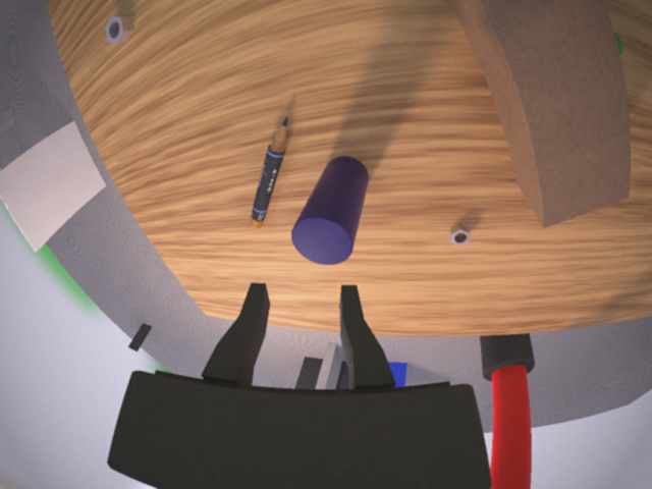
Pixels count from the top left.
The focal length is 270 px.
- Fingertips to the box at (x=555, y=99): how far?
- Right now, the box at (x=555, y=99) is 16.4cm from the gripper tips.
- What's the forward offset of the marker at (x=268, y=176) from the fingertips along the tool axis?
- Projected onto the approach axis, the distance from the fingertips to the marker at (x=268, y=176) comes to 10.7cm.
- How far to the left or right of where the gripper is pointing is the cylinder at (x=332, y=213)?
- Measured left/right from the fingertips, the cylinder at (x=332, y=213) sits 1.5cm right.
